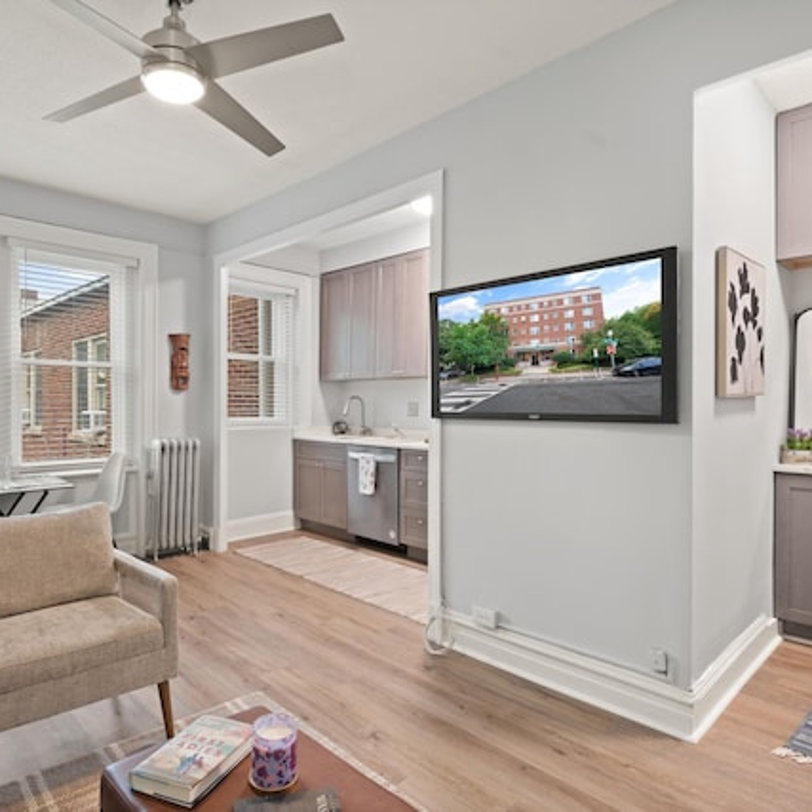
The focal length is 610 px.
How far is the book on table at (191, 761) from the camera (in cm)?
143.5
